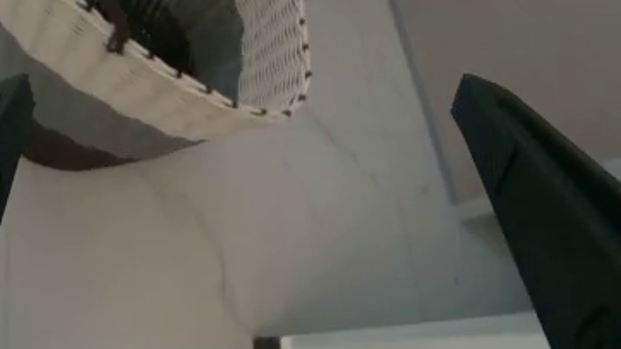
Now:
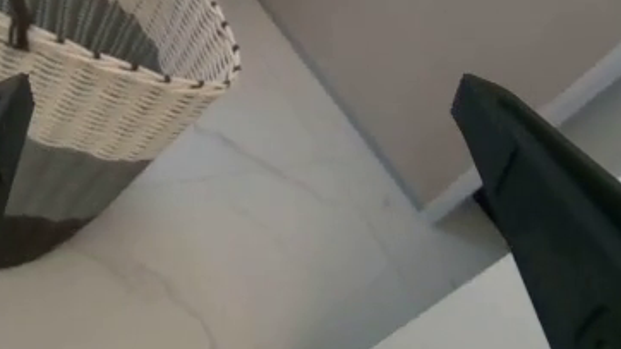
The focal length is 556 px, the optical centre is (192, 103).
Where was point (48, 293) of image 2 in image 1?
[101, 200]
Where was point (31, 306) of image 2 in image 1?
[85, 208]
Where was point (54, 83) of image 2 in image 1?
[139, 81]
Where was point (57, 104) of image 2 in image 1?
[139, 94]
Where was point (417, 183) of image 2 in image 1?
[462, 180]
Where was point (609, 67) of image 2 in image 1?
out of view
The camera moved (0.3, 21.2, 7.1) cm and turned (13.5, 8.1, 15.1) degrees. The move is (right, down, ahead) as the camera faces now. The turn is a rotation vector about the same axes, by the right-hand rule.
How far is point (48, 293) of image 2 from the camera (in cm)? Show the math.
Same point in image 1: (101, 200)
Lens distortion: small
Corrected for the turn = (101, 200) rotated by (-13.5, -8.1, -15.1) degrees = (58, 382)
Disparity in y = 382 - 293 = 89 px
Pixels from centre = 382 - 103 = 279 px
Depth = (focal length × move down - pixels from centre × move ahead) / disparity = (556 × 21.2 - 279 × 7.1) / 89 = (11787.2 - 1980.9) / 89 = 9806.3 / 89 = 110.2 cm
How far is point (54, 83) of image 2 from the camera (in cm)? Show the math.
Same point in image 1: (139, 81)
Lens distortion: small
Corrected for the turn = (139, 81) rotated by (-13.5, -8.1, -15.1) degrees = (70, 239)
Disparity in y = 239 - 83 = 156 px
Pixels from centre = 239 - 103 = 136 px
Depth = (focal length × move down - pixels from centre × move ahead) / disparity = (556 × 21.2 - 136 × 7.1) / 156 = (11787.2 - 965.6) / 156 = 10821.6 / 156 = 69.4 cm
